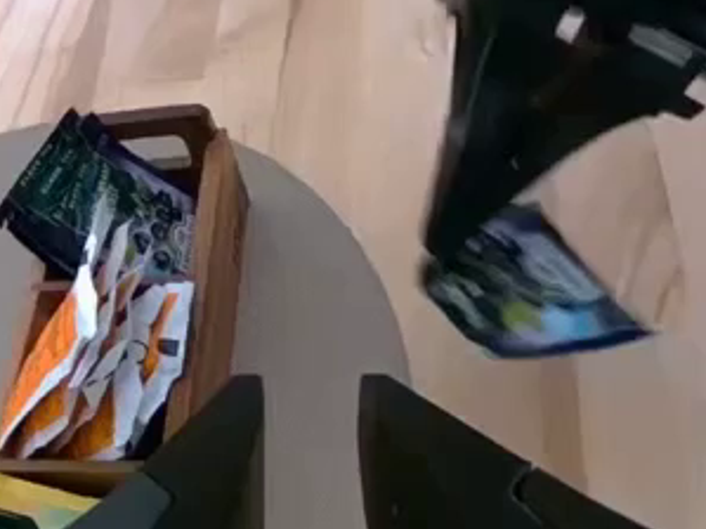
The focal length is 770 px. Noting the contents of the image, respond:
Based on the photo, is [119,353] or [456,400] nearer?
[119,353]

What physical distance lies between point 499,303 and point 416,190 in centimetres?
14.7

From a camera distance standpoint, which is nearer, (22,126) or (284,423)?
(284,423)

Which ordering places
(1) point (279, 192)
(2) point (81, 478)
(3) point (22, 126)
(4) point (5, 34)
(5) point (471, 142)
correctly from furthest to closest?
(4) point (5, 34)
(3) point (22, 126)
(1) point (279, 192)
(2) point (81, 478)
(5) point (471, 142)

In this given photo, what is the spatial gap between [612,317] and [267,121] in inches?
8.93

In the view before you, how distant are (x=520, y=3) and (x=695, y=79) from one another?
51mm

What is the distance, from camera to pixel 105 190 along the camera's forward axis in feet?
1.033

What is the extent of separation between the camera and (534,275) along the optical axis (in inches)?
9.91

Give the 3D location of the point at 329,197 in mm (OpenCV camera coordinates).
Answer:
(-13, -33, 378)

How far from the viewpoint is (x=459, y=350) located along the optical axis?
32.2 cm

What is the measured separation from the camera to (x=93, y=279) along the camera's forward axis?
0.242 m

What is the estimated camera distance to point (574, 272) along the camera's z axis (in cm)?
25.8

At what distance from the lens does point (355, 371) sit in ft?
1.049

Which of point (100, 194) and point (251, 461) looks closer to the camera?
point (251, 461)

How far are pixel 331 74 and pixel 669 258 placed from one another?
19.8cm

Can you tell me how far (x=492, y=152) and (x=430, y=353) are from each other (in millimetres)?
117

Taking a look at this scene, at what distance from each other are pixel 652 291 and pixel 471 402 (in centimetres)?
8.9

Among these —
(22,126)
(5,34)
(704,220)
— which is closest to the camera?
(704,220)

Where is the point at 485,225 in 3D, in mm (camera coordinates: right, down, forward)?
(39, -12, 239)

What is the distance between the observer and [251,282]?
35.2 centimetres

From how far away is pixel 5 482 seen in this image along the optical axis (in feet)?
0.785

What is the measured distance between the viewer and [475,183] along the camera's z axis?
23.2 centimetres

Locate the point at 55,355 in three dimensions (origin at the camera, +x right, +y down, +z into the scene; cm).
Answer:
(-9.6, 2.9, 23.5)
